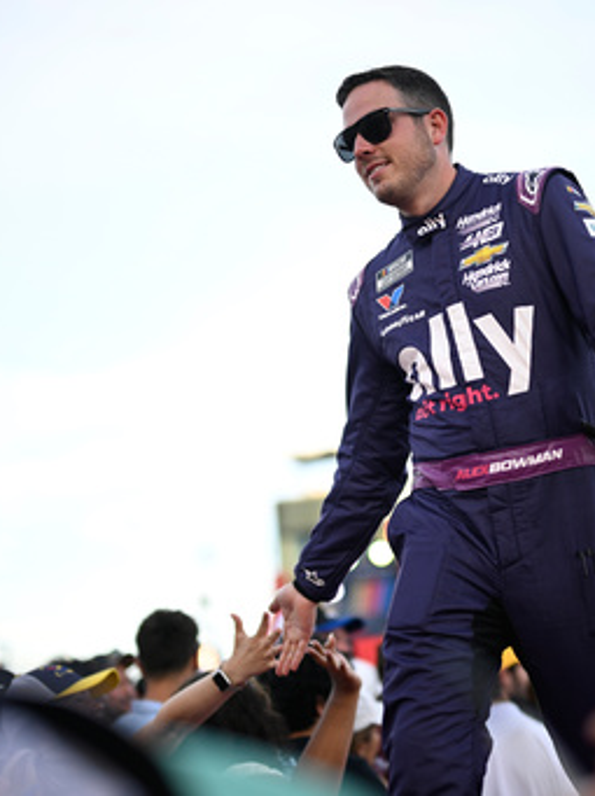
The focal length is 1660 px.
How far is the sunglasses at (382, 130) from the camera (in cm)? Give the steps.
Opposite edges: (341, 161), (425, 108)
True size ≈ 16.9 cm
Size in pixels = sqrt((425 - 341)^2 + (161 - 108)^2) = 99 px
Distance from the camera = focal length * true size / size in pixels = 1660 * 16.9 / 99 = 283.4 cm
